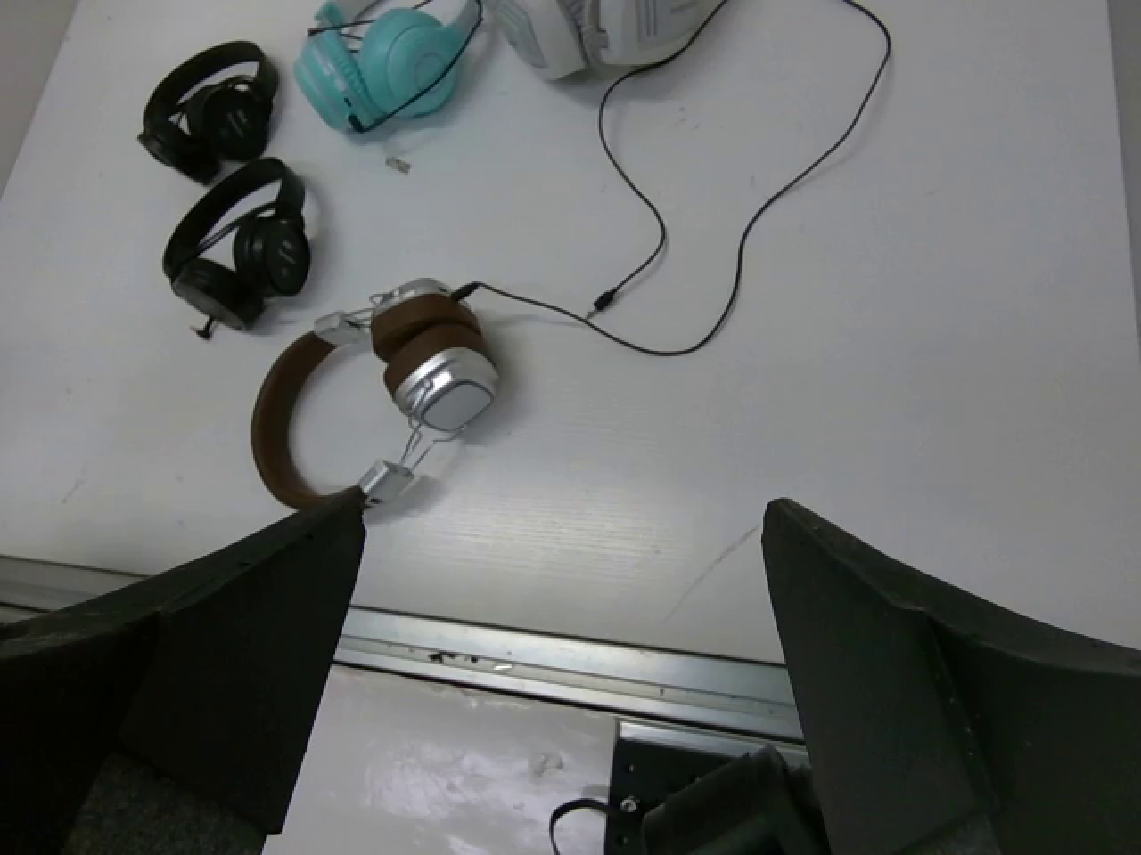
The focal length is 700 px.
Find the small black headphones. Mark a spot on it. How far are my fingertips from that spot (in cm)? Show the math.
Where the fingertips would meet: at (558, 512), depth: about 14.9 cm
Small black headphones: at (227, 114), depth: about 65.0 cm
Ahead = object depth - fingertip depth = 65.0 - 14.9 = 50.1 cm
Right of the fingertips: about -33.1 cm
Down from the fingertips: about -30.8 cm
Distance = sqrt(ahead^2 + right^2 + down^2) = sqrt(50.1^2 + (-33.1)^2 + (-30.8)^2) = 67.5 cm
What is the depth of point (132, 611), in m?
0.083
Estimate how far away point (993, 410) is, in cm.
42.5
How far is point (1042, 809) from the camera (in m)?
0.062
